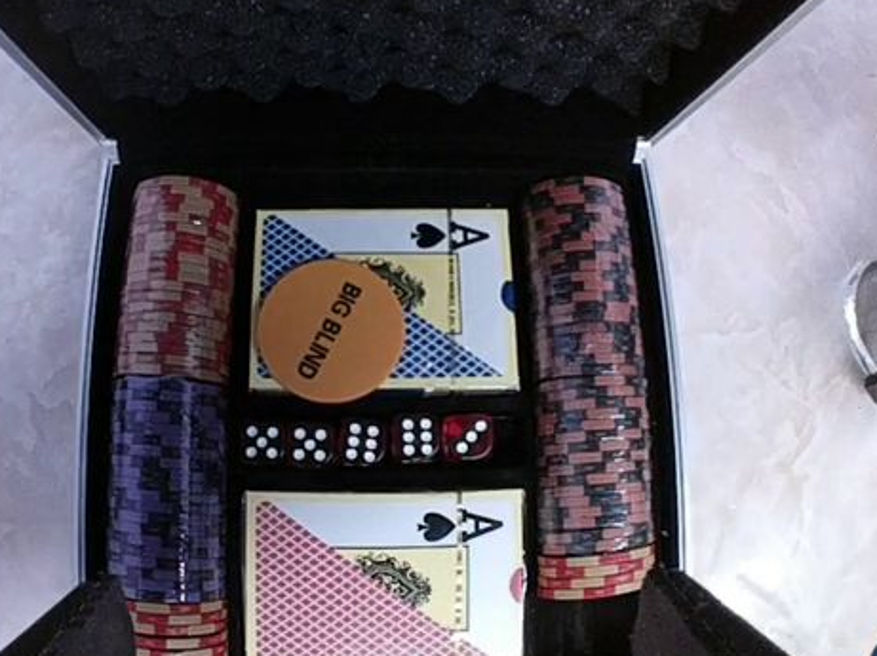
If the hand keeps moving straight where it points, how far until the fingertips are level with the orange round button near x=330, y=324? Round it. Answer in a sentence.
The remaining forward travel before the fingers are even with the orange round button near x=330, y=324 is 13 centimetres.

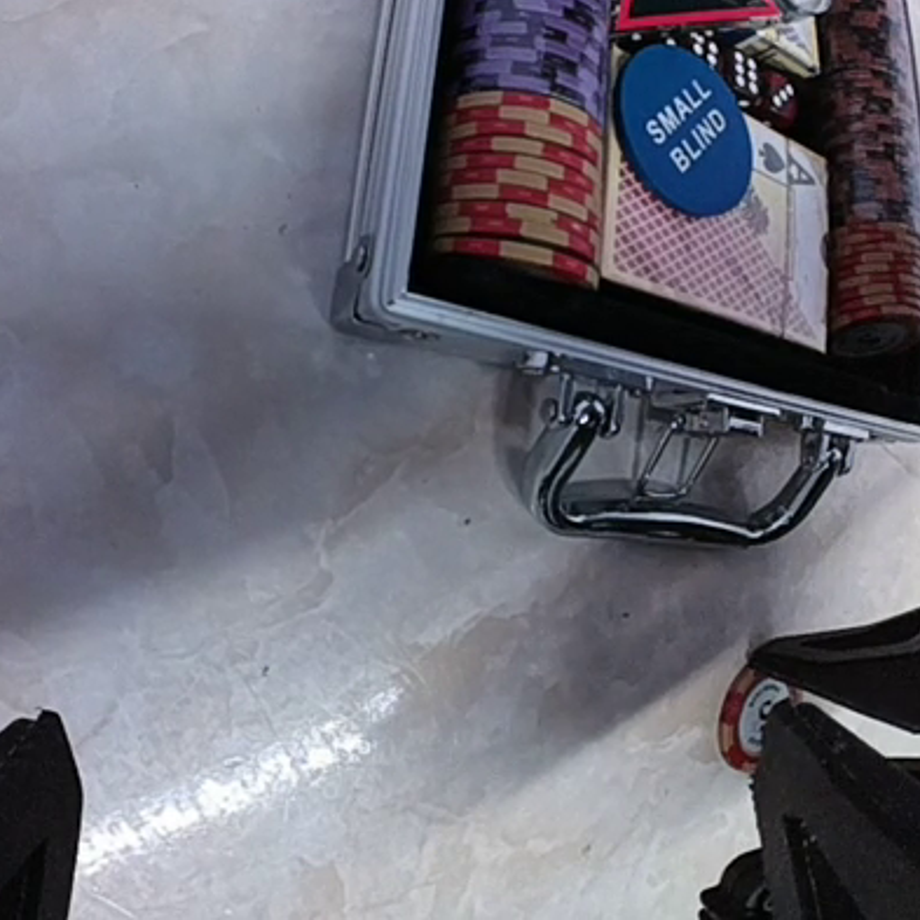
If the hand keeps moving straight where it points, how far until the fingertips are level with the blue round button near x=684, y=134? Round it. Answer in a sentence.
The remaining forward travel before the fingers are even with the blue round button near x=684, y=134 is 14 centimetres.

